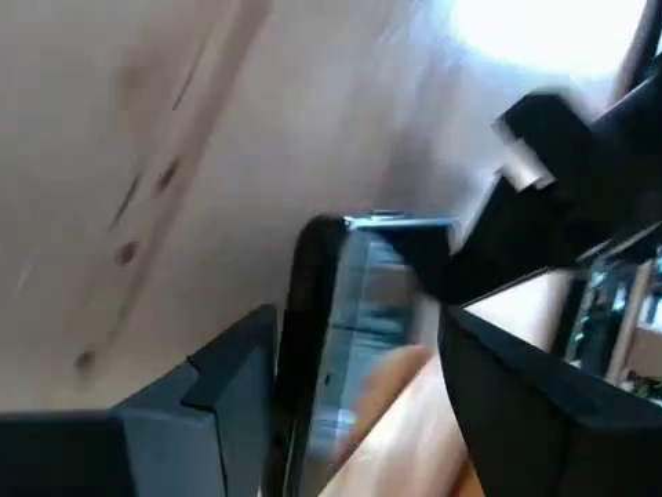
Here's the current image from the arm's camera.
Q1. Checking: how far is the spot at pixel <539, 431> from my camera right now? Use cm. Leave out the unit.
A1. 6.5

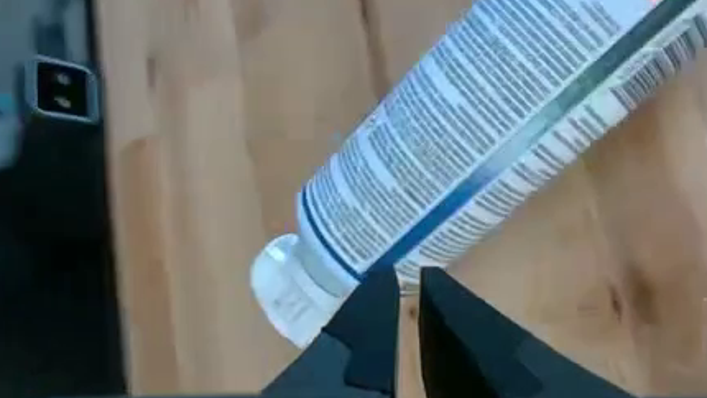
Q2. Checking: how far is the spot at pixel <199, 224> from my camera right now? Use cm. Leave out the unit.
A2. 34.0

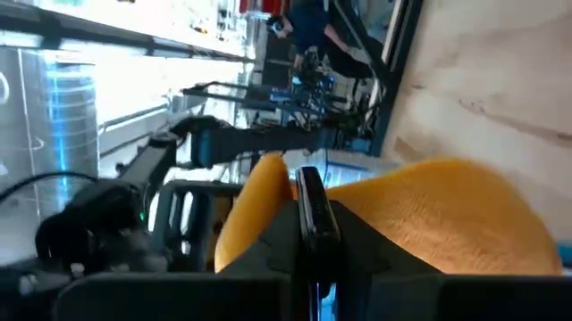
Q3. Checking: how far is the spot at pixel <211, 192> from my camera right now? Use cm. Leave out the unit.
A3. 15.6

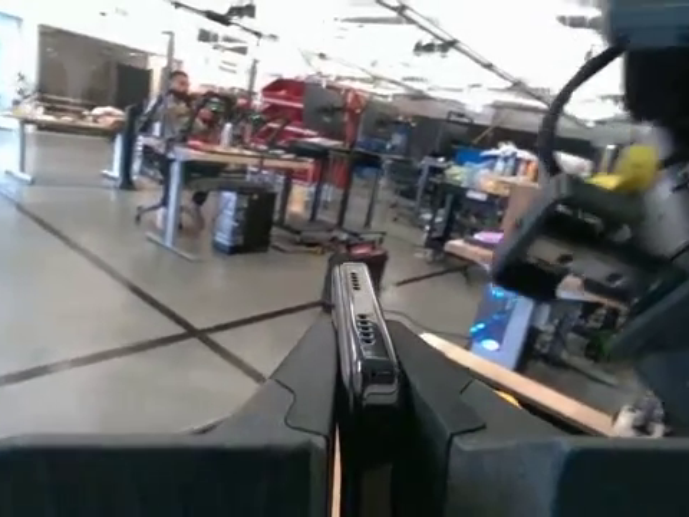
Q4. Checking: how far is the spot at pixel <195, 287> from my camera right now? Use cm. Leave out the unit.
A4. 294.6

